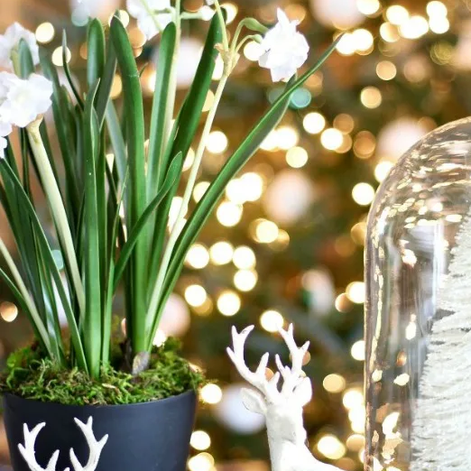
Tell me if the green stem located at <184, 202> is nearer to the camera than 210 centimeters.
Yes.

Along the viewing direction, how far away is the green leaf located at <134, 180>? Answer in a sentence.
Measured from the camera, the green leaf located at <134, 180> is 97.8 centimeters away.

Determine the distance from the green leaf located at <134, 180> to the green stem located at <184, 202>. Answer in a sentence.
Going straight from the green leaf located at <134, 180> to the green stem located at <184, 202> covers 3.5 centimeters.

